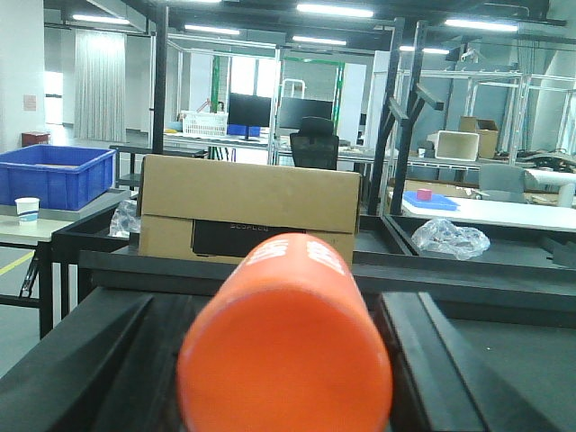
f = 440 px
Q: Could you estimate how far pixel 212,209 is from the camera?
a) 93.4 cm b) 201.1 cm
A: a
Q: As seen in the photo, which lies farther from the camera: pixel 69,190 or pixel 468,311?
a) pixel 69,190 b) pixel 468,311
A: a
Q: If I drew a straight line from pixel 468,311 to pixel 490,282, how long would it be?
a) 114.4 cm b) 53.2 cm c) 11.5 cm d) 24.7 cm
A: d
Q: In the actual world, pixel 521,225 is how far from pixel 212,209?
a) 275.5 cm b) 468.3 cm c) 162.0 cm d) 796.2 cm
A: c
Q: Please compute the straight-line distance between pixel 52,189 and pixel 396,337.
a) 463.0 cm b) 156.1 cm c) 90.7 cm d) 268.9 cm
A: b
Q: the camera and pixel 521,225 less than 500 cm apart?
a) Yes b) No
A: a
